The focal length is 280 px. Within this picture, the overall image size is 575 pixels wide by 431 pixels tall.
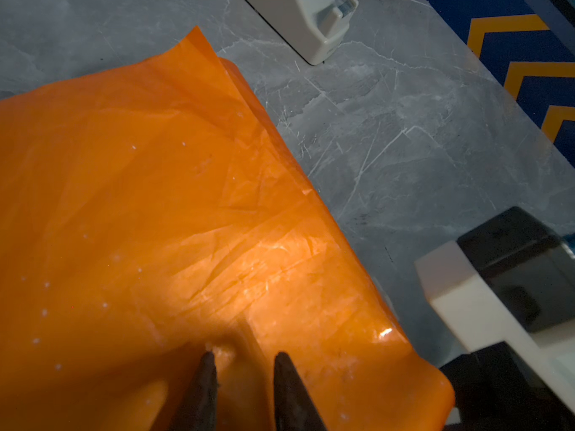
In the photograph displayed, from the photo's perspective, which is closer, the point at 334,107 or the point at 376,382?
the point at 376,382

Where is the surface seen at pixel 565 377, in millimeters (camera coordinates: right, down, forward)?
(101, 56, 122)

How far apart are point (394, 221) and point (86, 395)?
0.243m

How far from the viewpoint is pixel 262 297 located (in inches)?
4.22

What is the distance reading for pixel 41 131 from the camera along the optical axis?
0.086m

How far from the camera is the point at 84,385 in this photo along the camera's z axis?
0.075 metres

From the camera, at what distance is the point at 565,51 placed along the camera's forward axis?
0.432m

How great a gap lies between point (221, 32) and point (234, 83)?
14.1cm

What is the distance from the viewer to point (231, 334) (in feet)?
0.321

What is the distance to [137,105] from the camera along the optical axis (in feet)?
0.339

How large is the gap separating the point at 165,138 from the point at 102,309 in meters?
0.061

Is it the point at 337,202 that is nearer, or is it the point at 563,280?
the point at 563,280

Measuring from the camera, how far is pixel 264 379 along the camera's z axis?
3.84 inches

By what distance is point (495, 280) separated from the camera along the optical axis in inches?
4.58

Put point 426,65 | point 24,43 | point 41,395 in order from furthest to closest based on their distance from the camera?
point 426,65
point 24,43
point 41,395

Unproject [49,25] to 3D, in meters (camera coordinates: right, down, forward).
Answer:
(-0.164, -0.124, 0.171)

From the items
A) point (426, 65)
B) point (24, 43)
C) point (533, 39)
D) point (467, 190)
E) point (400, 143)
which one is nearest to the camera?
point (24, 43)

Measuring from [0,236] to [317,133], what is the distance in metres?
0.223

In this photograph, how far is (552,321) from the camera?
0.117m

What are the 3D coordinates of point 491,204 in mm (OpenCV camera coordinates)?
(211, -11, 331)

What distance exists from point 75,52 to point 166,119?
0.139 m

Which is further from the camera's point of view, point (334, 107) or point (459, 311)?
point (334, 107)

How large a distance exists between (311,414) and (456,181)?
306mm
